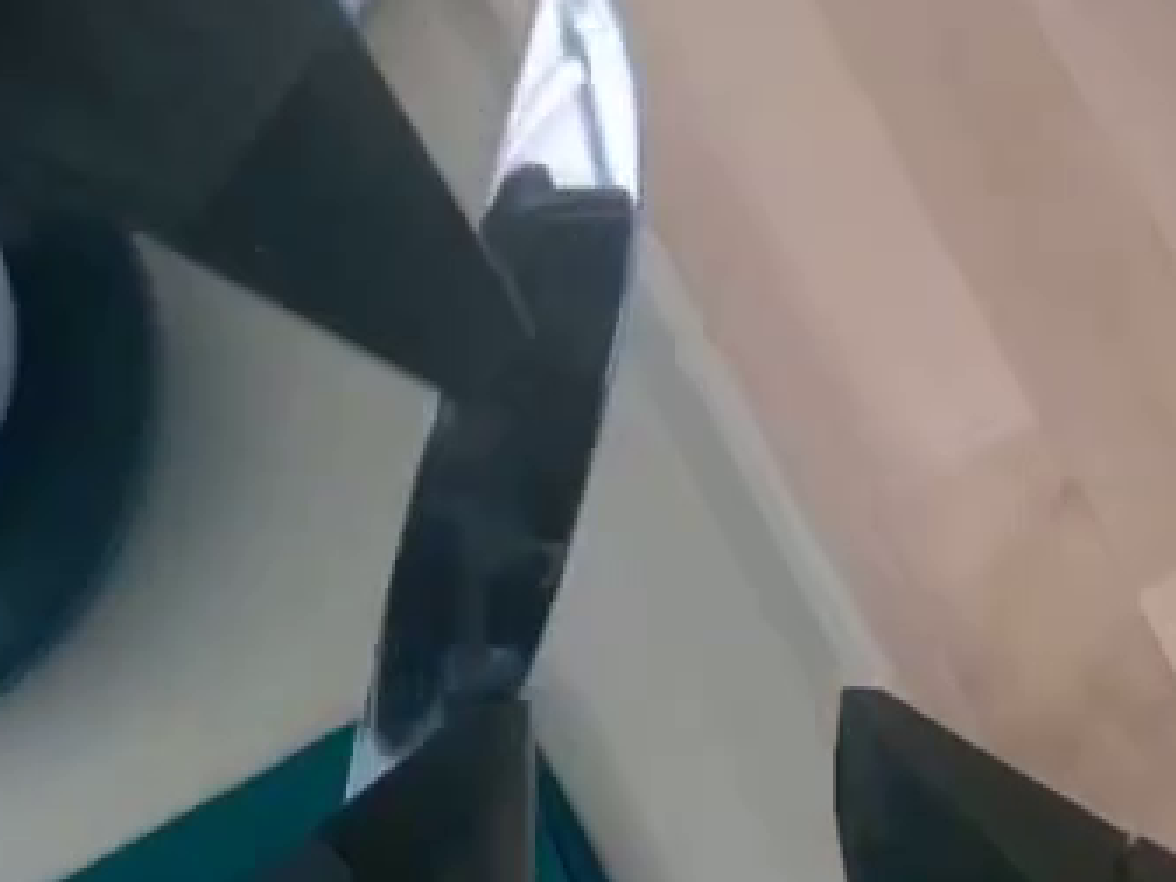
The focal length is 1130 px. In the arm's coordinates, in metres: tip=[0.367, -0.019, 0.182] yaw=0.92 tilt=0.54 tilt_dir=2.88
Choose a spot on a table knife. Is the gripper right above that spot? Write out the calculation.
Table knife: at (491, 481)
Spot straight below the gripper: (788, 716)
Offset right in the picture ≈ -0.025 m
Offset up in the picture ≈ 0.029 m
Picture right, in the arm's axes = (cos(yaw), sin(yaw)) = (cos(0.92), sin(0.92)) = (0.606, 0.796)
Picture up, in the arm's axes = (-sin(yaw), cos(yaw)) = (-0.796, 0.606)
Move = offset right * picture right + offset up * picture up = -0.025 * (0.606, 0.796) + 0.029 * (-0.796, 0.606) = (-0.038, -0.002) m
Target = tip + move = (0.367, -0.019) + (-0.038, -0.002) = (0.329, -0.021) m
Length of the move = sqrt((-0.038)^2 + (-0.002)^2) = 0.038 m
Lined up (within 0.02 m)? 0.038 >= 0.02, so no
